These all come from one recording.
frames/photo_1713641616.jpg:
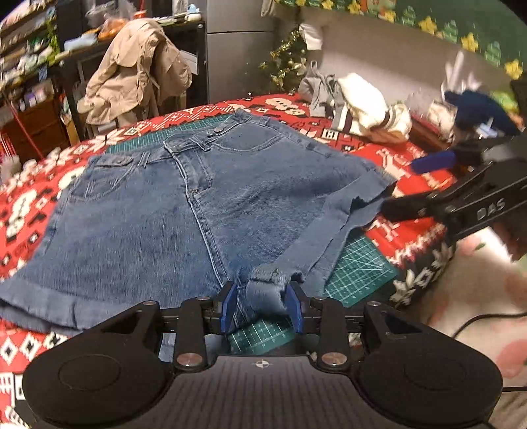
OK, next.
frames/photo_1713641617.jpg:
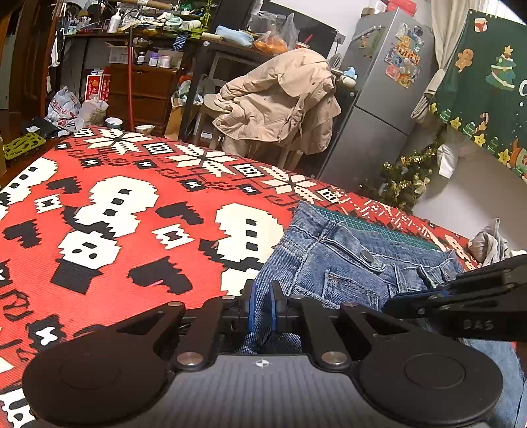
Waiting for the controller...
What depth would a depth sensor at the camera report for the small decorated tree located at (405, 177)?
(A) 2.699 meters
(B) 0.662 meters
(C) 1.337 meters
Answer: C
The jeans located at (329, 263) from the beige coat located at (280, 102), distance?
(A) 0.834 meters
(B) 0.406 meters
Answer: A
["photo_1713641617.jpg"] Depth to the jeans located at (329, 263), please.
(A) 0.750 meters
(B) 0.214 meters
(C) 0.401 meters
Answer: B
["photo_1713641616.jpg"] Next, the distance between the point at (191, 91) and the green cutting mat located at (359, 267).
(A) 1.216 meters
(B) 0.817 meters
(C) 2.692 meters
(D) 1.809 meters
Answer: D
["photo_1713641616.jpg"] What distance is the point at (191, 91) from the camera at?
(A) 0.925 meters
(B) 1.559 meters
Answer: B
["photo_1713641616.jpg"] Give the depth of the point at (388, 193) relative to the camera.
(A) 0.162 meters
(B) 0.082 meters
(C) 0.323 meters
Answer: C
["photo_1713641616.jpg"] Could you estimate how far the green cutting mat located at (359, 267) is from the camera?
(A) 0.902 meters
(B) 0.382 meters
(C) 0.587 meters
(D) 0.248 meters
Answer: D
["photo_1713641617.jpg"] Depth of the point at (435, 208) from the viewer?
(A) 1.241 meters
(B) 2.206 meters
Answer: A
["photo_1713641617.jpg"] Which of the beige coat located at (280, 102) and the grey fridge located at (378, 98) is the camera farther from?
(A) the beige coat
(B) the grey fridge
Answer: B
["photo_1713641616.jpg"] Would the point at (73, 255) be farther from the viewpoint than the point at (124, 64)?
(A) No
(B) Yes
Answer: A
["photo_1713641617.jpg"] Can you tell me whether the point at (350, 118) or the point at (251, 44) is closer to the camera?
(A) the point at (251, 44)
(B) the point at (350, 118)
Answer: A
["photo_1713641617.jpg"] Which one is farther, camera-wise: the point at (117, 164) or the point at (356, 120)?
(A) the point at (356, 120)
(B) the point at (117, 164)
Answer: A
